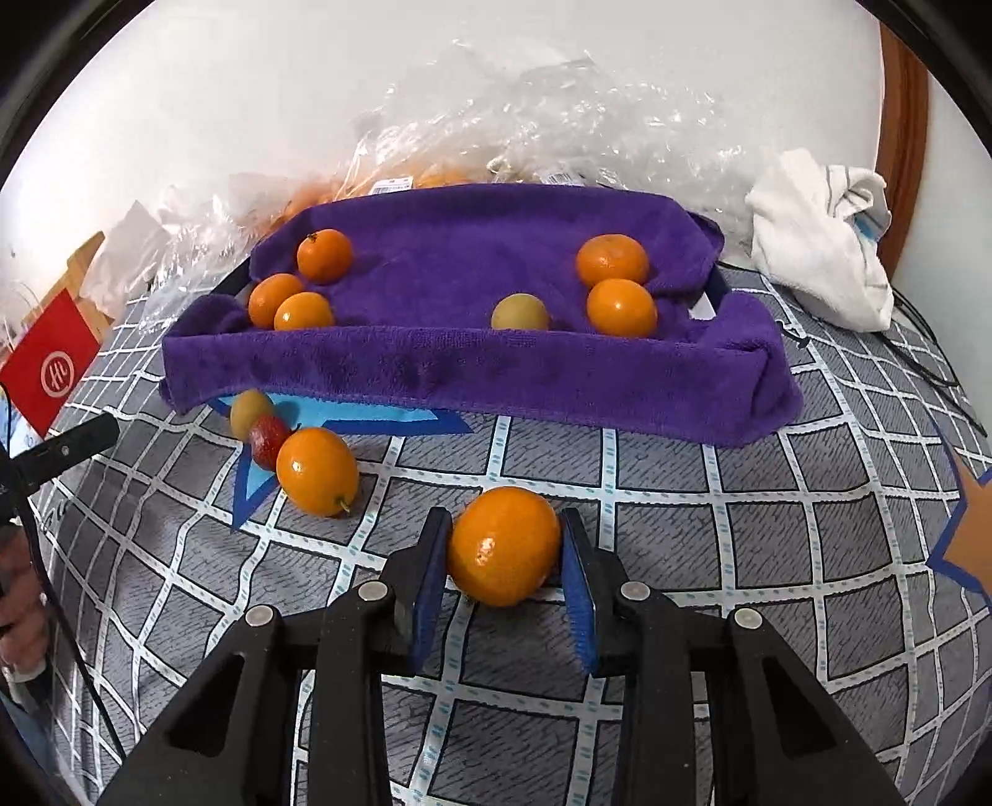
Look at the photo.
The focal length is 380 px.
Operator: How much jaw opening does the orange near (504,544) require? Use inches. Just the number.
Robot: 1.2
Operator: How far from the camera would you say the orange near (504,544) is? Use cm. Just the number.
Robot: 9.8
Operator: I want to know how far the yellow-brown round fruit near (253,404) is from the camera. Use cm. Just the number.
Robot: 15.0
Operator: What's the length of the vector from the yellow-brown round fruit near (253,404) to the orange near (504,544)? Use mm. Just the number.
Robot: 134
